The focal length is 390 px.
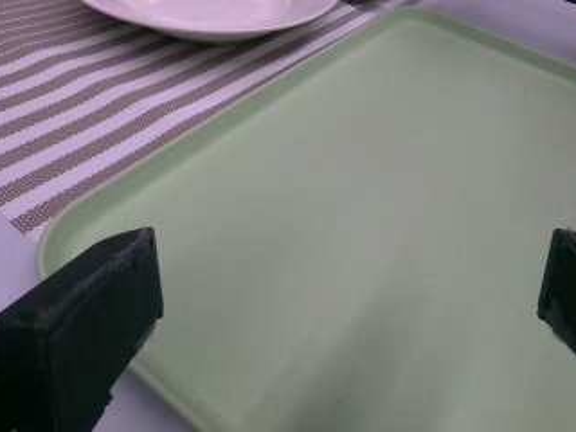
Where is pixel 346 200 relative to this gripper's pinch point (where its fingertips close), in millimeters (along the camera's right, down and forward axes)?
(14, -16, 97)

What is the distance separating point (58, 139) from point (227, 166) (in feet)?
0.32

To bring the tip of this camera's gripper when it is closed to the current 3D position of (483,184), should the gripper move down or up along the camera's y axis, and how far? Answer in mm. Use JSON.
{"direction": "up", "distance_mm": 26}

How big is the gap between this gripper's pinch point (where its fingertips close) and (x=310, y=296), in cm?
6.6

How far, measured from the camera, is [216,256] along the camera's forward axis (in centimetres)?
18.1

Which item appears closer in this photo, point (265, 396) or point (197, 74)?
point (265, 396)

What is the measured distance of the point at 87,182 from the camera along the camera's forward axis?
0.680 ft

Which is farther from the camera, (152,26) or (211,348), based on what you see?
(152,26)

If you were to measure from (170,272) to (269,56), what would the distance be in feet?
0.65

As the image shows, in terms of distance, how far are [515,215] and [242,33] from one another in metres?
0.20

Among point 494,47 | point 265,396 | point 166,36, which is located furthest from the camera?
point 494,47

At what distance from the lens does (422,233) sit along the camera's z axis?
19.9 centimetres

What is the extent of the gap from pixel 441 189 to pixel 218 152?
5.11 inches

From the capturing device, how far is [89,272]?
6.9cm

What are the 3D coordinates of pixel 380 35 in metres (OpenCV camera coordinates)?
(0.081, -0.157, 0.334)

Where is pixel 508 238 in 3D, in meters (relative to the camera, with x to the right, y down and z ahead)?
(0.118, 0.012, 0.201)

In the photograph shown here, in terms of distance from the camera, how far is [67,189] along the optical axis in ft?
0.67

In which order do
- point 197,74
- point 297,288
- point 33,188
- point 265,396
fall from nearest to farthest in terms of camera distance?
point 265,396
point 297,288
point 33,188
point 197,74

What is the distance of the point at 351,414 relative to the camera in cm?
14.1

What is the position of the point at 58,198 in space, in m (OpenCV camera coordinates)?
(-0.112, -0.008, 0.199)

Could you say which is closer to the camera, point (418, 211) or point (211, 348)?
point (211, 348)

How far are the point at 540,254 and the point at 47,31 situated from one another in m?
0.36

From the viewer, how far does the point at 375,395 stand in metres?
0.15

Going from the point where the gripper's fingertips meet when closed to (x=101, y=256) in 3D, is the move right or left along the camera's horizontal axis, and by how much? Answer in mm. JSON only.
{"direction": "left", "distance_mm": 52}

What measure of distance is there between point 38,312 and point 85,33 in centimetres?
30.4

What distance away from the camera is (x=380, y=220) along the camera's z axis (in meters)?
0.20

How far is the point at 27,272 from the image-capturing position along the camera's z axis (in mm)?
174
